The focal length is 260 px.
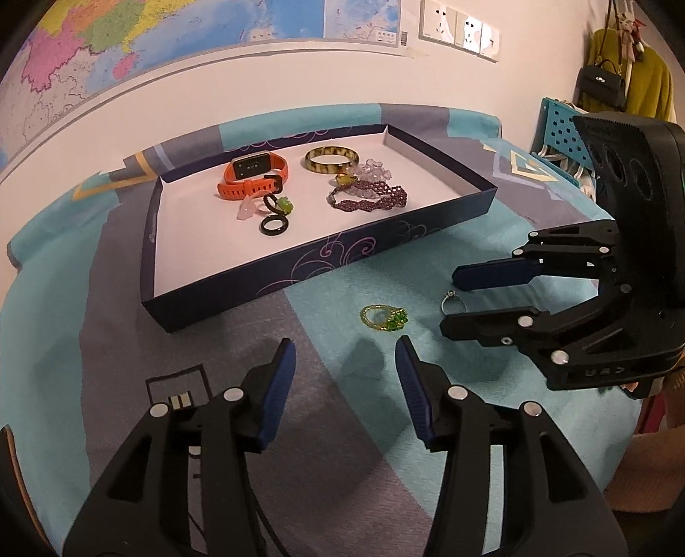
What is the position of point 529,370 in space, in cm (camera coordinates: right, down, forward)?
(11.6, 5.9, 12.8)

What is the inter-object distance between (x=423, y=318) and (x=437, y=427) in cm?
9.4

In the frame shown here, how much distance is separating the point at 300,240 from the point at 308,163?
12.0cm

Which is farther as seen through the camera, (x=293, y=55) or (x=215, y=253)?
(x=293, y=55)

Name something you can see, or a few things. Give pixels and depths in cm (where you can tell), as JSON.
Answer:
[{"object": "coloured wall map", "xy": [108, 37]}, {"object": "turquoise-and-grey patterned cloth", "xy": [326, 308], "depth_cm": 15.7}]

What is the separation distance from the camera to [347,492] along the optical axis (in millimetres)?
89

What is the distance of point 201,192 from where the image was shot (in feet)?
0.78

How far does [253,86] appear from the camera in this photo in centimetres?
27.5

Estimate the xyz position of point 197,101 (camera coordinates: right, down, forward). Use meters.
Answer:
(-0.194, -0.231, 0.250)

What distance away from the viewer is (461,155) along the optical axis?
1.089 ft

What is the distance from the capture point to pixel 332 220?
21.1 cm

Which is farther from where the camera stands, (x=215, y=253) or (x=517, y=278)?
(x=215, y=253)

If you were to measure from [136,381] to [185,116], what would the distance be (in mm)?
325

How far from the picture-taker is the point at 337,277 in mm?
173

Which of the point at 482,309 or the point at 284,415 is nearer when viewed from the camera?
the point at 284,415

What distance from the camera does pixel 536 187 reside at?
0.30 meters

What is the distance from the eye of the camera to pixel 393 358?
0.14 metres

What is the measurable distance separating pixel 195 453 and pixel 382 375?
0.343 ft
